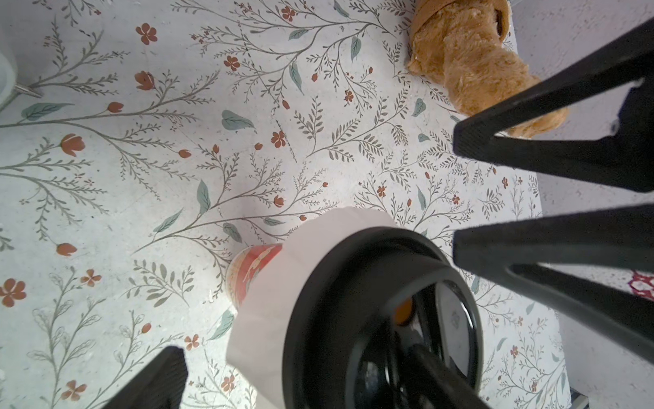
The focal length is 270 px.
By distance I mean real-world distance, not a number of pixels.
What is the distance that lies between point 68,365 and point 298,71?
30.6 cm

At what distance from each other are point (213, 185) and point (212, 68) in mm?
101

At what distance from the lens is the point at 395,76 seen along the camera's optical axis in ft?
1.155

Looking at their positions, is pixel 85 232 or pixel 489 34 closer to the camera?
pixel 85 232

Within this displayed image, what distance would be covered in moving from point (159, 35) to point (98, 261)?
0.598 feet

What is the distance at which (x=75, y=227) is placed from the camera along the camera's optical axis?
0.185 metres

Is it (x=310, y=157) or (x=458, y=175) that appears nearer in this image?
(x=310, y=157)

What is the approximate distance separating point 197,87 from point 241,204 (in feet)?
0.345

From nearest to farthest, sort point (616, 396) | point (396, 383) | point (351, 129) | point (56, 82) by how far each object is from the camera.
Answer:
1. point (396, 383)
2. point (56, 82)
3. point (351, 129)
4. point (616, 396)

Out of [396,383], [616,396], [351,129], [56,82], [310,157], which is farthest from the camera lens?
[616,396]

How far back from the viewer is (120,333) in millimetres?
195

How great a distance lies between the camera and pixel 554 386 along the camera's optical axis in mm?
489

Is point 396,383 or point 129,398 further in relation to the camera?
point 396,383

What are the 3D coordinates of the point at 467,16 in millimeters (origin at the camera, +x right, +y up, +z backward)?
(148, 189, -309)

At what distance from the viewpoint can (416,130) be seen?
0.363 meters

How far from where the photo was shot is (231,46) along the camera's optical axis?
0.825 feet

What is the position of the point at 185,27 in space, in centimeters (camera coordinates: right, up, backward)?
(-12.7, 14.8, -23.2)

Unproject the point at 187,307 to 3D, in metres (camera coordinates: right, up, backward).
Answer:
(-0.119, -0.081, -0.219)

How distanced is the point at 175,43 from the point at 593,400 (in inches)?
32.60

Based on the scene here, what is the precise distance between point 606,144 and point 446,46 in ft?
0.811

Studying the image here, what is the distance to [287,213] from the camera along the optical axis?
268 mm

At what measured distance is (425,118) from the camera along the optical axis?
14.70 inches

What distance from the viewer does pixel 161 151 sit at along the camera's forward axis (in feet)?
0.710
